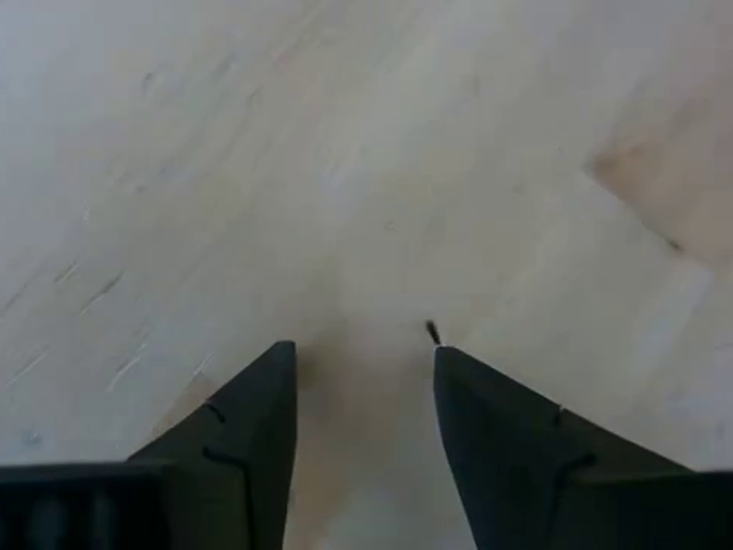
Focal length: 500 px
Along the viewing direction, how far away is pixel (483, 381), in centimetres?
Looks like 8.8 cm.
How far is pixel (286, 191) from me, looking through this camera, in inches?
Approximately 4.5 in.
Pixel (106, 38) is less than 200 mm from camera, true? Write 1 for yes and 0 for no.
1
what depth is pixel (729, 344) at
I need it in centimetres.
I'd say 13.0 cm.
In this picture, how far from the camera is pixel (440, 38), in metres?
Somewhere near 0.123 m.
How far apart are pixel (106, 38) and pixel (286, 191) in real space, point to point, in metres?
Just about 0.054 m.
